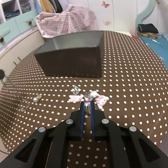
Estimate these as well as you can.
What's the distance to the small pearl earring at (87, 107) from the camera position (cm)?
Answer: about 13.3 cm
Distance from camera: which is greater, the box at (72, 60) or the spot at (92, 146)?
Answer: the box at (72, 60)
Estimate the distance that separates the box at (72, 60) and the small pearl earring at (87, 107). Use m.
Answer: about 0.087 m
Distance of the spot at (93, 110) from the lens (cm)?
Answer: about 9.7 cm
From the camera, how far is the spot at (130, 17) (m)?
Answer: about 0.995 m
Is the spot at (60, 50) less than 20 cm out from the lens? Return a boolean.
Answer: true
